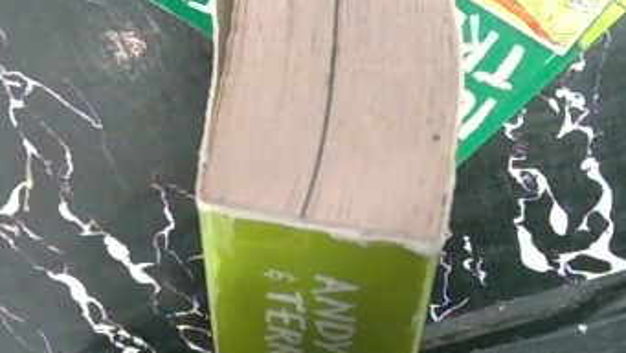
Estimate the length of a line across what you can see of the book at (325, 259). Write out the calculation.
Physical size ≈ 2.2 cm
Endpoints: (205, 253), (435, 266)
Apparent size = √((435 − 205)² + (266 − 253)²) = 230 px
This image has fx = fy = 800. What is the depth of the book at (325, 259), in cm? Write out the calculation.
Depth = focal length × physical size ÷ apparent size = 800 × 2.2 ÷ 230 = 7.7 cm
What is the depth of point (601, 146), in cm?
29.1
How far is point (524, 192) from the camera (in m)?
0.307
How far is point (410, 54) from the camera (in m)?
0.079
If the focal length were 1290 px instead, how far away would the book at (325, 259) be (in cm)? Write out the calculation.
Depth = focal length × physical size ÷ apparent size = 1290 × 2.2 ÷ 230 = 12.3 cm
